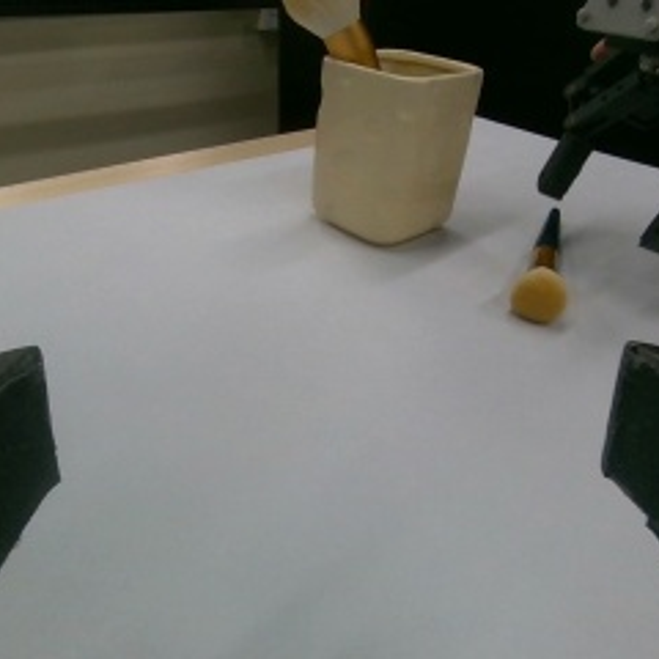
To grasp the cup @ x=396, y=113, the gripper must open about 9.9 centimetres.
